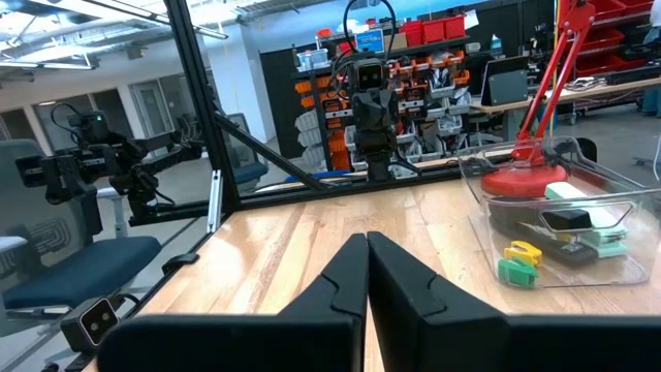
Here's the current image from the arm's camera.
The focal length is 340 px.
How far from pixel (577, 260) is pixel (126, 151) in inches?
Pixel (577, 260) lies at a distance from pixel (126, 151) of about 34.1 inches.
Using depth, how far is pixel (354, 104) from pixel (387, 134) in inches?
The distance from pixel (354, 104) to pixel (387, 134) is 6.8 inches.
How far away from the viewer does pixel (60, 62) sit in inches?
Pixel (60, 62) appears at a camera distance of 179.1 inches.
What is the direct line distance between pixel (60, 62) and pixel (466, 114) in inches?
The 3D distance between pixel (60, 62) and pixel (466, 114) comes to 209.3 inches.
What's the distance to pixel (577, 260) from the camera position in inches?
Pixel (577, 260) has a depth from the camera of 14.9 inches.
